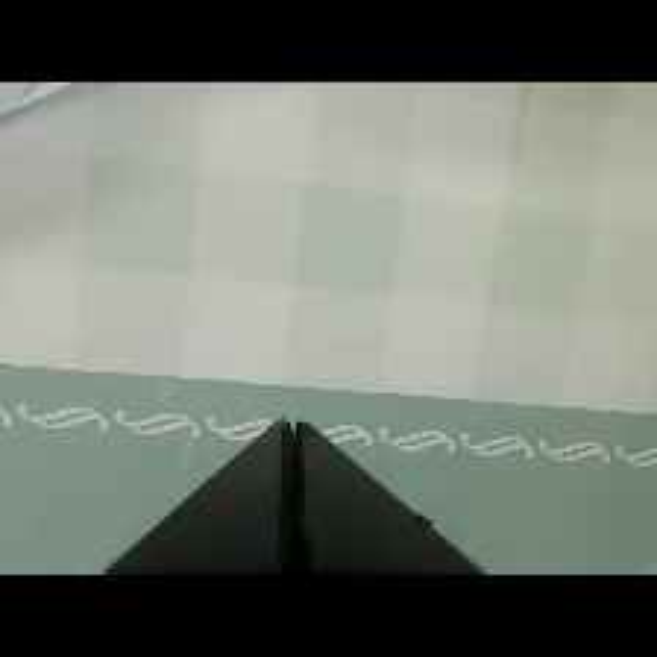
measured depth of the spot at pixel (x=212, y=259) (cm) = 26.8
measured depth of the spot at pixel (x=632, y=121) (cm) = 28.2
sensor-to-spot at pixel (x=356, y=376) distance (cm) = 28.3
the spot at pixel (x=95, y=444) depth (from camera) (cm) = 27.2
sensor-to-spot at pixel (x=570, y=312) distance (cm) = 29.2
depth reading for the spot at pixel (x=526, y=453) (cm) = 29.9
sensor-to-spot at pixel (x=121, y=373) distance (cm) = 26.9
